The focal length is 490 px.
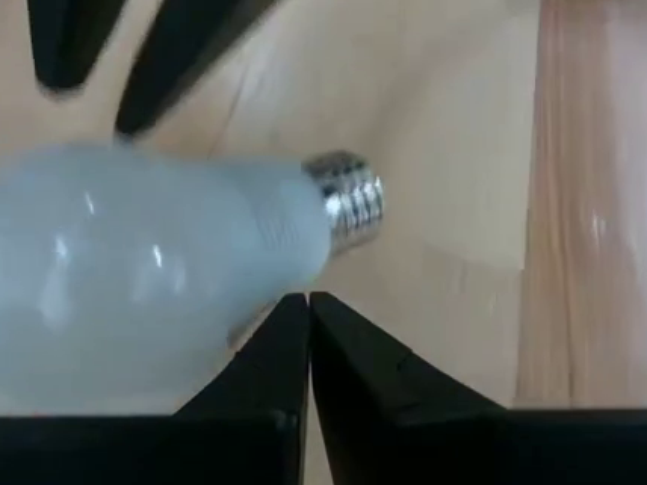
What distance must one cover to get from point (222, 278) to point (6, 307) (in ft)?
0.131

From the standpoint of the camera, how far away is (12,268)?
0.085 m

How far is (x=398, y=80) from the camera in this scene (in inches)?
6.42

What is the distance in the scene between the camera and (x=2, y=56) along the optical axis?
5.68 inches

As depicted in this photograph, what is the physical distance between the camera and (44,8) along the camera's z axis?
8.5 cm

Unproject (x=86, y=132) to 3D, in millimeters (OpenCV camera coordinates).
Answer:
(-70, -33, 139)

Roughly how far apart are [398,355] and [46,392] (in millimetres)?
67

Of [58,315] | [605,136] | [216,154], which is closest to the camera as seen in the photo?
[58,315]

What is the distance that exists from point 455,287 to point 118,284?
0.089m

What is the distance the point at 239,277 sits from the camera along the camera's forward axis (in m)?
0.100

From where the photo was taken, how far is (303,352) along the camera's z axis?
0.253 feet

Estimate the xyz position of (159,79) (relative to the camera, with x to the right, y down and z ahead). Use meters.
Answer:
(-0.031, -0.031, 0.090)

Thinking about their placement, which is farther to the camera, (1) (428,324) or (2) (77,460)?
(1) (428,324)

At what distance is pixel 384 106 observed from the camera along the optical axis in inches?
6.23

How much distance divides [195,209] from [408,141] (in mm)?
80

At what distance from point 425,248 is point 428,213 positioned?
0.011 m

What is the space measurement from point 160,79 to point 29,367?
6.0cm

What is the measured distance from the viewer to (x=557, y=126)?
0.165 metres

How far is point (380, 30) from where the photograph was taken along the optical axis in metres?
0.170

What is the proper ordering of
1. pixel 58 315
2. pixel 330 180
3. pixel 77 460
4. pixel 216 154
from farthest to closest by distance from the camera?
pixel 216 154
pixel 330 180
pixel 58 315
pixel 77 460

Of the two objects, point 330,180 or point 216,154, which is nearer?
point 330,180

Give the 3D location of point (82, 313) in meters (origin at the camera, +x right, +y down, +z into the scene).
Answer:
(-0.045, 0.013, 0.088)

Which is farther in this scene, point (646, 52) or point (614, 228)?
point (646, 52)
